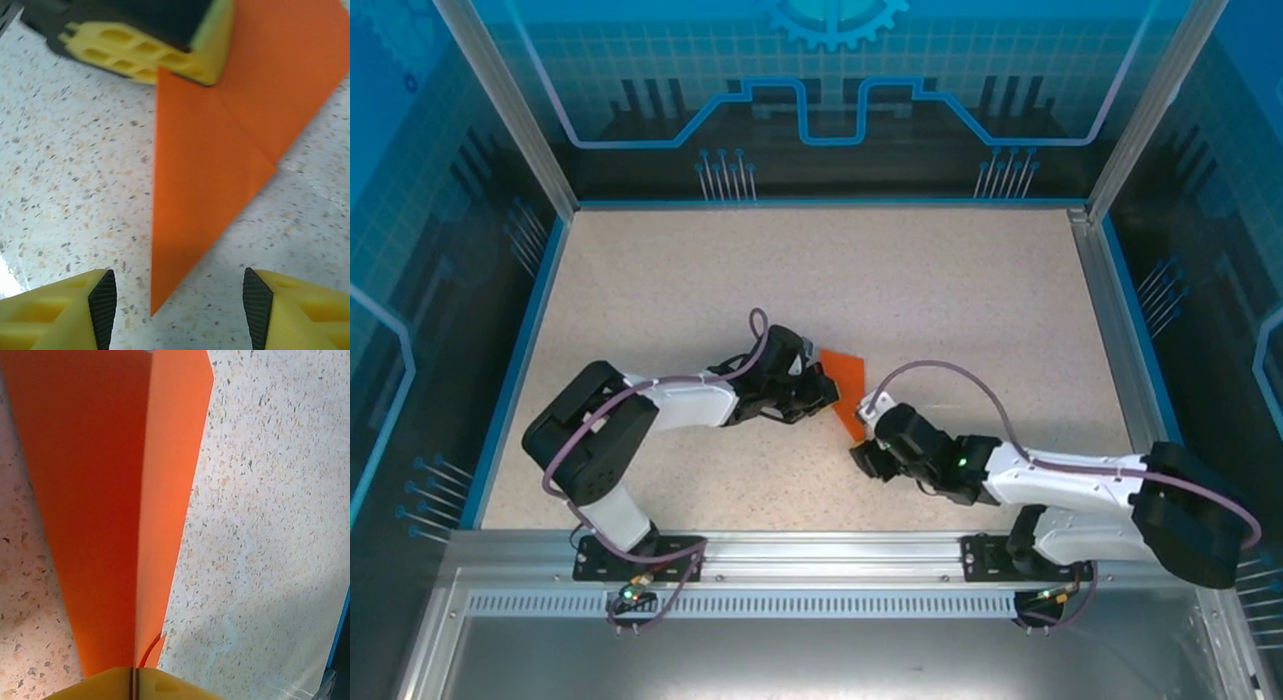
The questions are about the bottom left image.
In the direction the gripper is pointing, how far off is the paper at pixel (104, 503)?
3.6 centimeters
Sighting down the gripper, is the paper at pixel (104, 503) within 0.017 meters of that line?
nope
